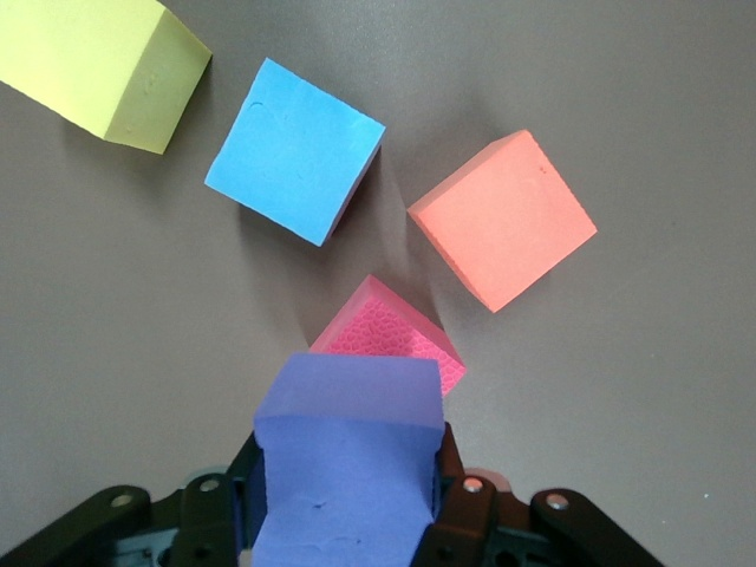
If this photo were mirrored left-to-right, would the yellow block @ (102, 65) appear on the right or left of the orange block @ (503, 217)? Return JSON. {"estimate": "right"}
If the yellow block @ (102, 65) got shoved away from the orange block @ (503, 217), would it move to the right from the camera's view? Return JSON. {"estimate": "no"}
